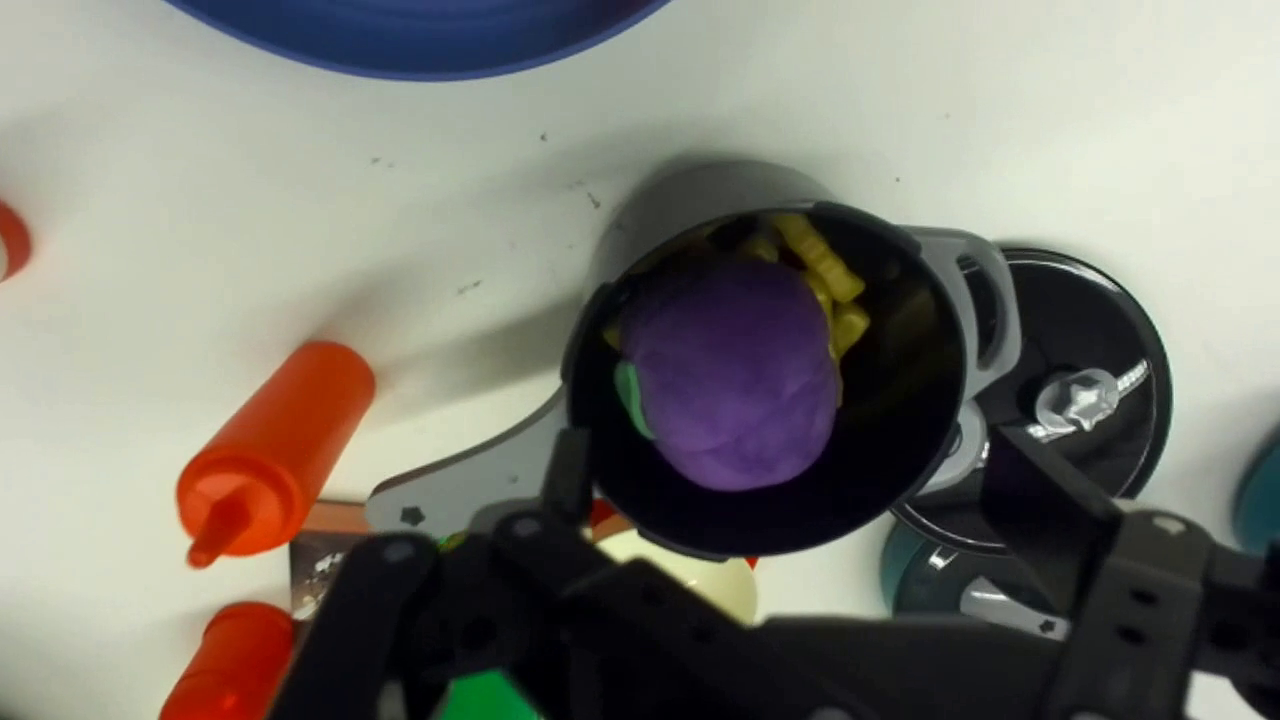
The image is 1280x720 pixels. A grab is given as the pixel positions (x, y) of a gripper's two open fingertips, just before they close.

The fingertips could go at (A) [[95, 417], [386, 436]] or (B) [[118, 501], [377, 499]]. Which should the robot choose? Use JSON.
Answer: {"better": "B", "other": "misses"}

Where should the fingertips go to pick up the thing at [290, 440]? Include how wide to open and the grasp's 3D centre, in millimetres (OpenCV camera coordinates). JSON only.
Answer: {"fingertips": [[152, 438], [336, 543]], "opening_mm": 57, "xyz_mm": [-113, 38, 211]}

